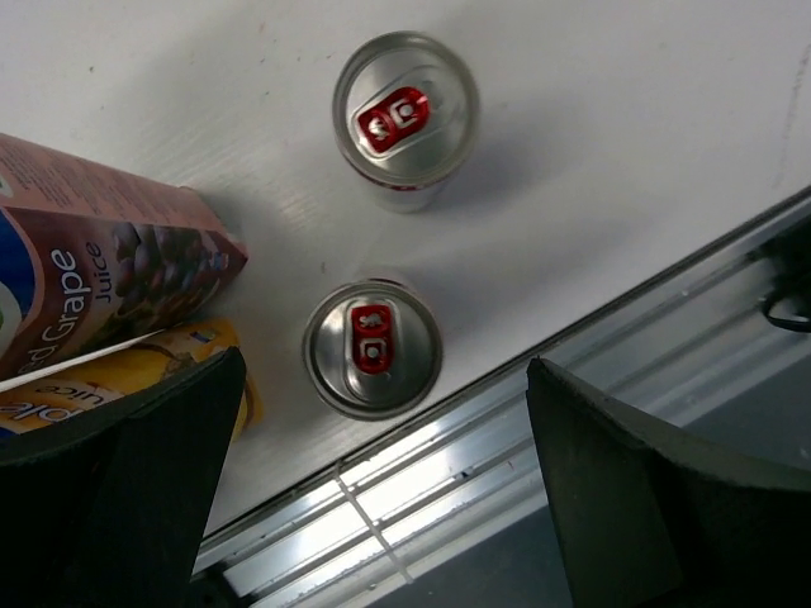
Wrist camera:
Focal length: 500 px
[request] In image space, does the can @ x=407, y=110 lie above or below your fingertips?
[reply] The can @ x=407, y=110 appears above the fingertips in the shot.
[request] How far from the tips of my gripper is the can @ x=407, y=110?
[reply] 0.087 m away.
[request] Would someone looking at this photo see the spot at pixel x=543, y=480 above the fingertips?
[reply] No.
